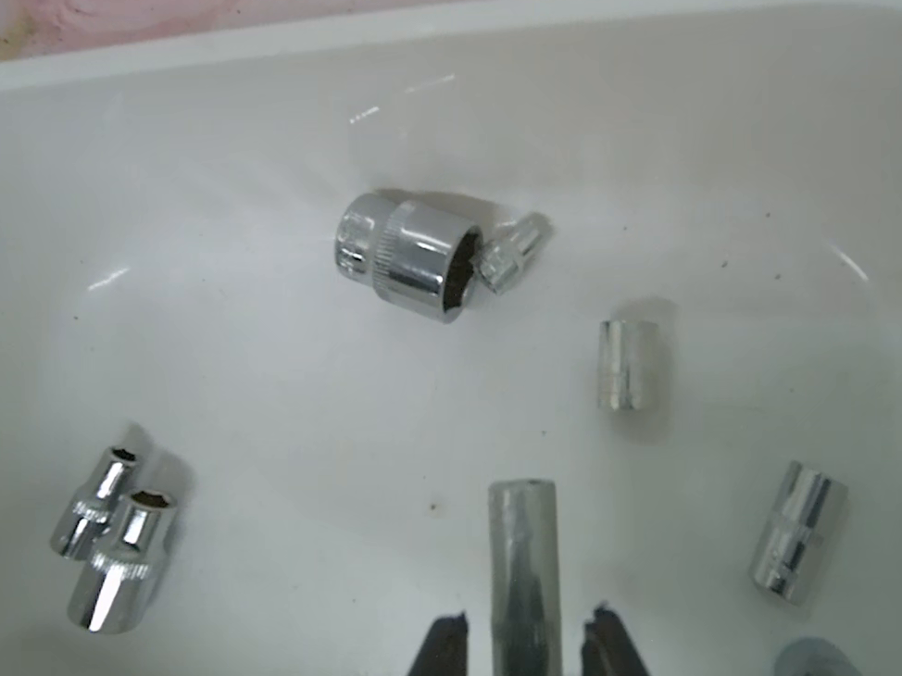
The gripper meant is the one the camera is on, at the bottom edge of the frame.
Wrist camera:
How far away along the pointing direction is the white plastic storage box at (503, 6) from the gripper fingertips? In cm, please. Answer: around 4.5 centimeters
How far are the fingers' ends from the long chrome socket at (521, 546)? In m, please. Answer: around 0.022 meters
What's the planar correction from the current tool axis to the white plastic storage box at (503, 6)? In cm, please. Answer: left: 0.3 centimeters and up: 8.2 centimeters
